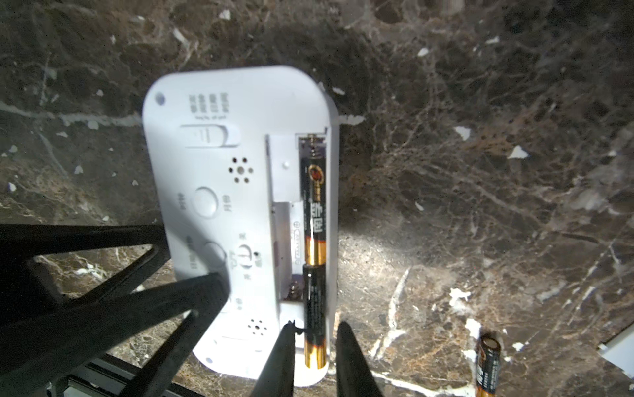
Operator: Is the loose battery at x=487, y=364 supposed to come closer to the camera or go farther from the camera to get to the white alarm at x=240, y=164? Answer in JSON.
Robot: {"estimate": "closer"}
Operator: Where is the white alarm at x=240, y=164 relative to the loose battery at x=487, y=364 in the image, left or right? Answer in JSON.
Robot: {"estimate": "left"}
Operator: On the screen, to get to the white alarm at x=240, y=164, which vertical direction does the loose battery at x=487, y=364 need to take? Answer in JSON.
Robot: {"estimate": "up"}
